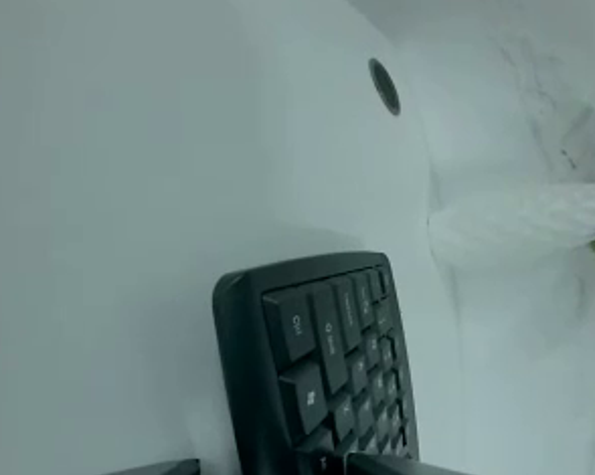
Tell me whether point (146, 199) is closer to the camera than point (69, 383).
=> nope
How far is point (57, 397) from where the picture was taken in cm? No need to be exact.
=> ~6 cm
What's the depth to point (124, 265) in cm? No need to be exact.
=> ~9 cm
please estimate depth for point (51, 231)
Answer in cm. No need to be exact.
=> ~7 cm
